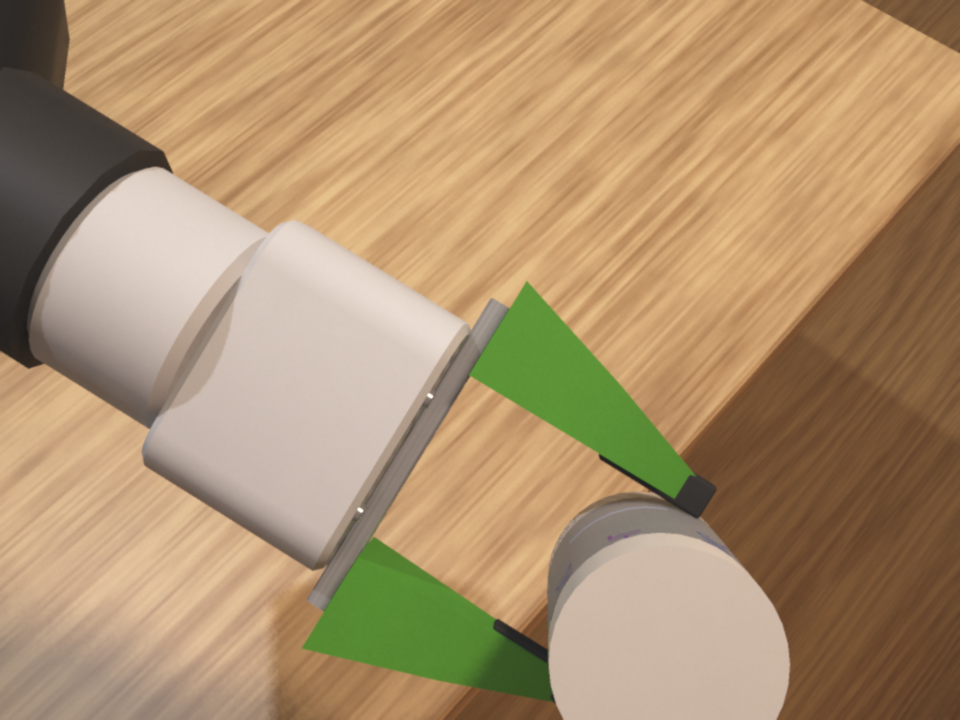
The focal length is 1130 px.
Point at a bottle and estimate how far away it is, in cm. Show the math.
Position in the image: (658, 620)
Opposite edges: (547, 605), (772, 605)
Size in the image = 772 - 547 = 225 px
Actual size: about 5.1 cm
Distance = focal length * actual size / size in the image = 1130 * 5.1 / 225 = 25.6 cm
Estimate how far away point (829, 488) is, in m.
1.263
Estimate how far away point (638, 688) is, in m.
0.243
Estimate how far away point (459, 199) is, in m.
0.677
